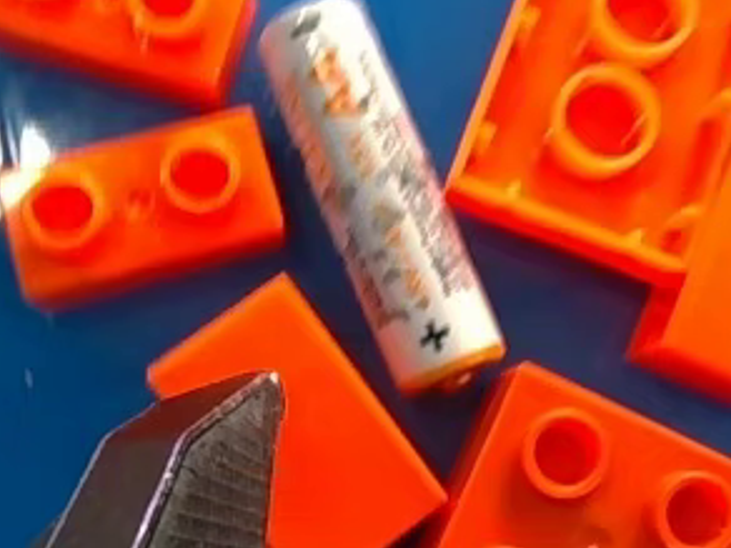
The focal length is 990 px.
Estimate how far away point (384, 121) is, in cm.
12.3
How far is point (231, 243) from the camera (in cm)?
12.1
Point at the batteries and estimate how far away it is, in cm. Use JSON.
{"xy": [381, 186], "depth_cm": 12.2}
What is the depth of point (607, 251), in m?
0.129
